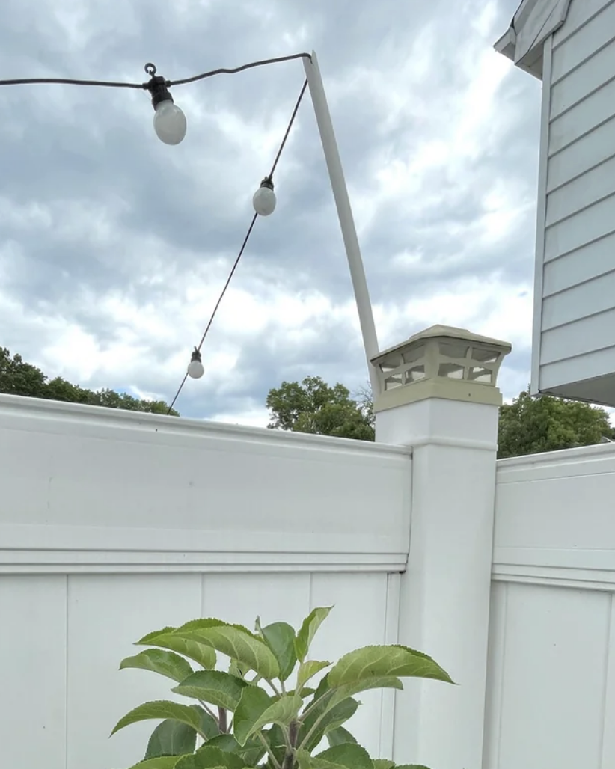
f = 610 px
* **the green leaf near x=384, y=665 distance to camera:** 19.4 inches.
* **pixel x=152, y=619 distance to camera:** 25.0 inches.
* **the decorative post cap near x=441, y=368 distance to camera:** 28.7 inches.
* **pixel x=252, y=604 distance to camera:** 26.5 inches.
